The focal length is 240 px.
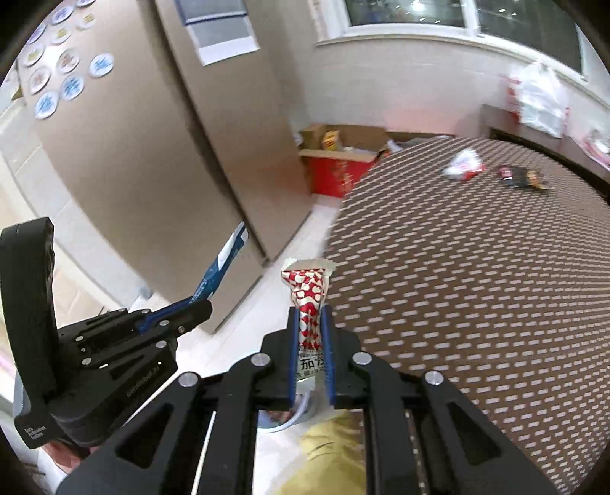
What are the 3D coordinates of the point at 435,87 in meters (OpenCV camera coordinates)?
(0.600, -0.783, 0.760)

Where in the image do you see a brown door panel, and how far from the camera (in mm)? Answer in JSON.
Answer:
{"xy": [236, 152], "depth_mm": 781}

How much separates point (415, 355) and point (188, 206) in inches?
29.84

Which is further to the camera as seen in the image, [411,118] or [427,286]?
[411,118]

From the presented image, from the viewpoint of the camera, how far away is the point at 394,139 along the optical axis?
0.954 meters

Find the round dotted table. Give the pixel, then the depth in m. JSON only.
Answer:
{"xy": [477, 286], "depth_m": 0.153}

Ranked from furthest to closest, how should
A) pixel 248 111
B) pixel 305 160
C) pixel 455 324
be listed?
1. pixel 305 160
2. pixel 248 111
3. pixel 455 324

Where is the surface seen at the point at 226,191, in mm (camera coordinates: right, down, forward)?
(-298, -235, 814)

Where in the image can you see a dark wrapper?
(520,177)

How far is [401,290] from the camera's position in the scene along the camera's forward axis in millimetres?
170

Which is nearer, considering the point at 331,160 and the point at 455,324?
the point at 455,324

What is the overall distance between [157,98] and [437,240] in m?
0.753

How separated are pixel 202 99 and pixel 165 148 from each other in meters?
0.202

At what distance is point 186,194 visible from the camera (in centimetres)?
67.1

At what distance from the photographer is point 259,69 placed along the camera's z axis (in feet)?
2.280

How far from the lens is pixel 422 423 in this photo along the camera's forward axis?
0.164 ft

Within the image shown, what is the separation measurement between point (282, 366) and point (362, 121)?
1.362m

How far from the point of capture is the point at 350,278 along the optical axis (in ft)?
0.620

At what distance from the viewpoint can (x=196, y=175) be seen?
681 mm

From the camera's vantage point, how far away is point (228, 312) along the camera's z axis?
98.9 centimetres
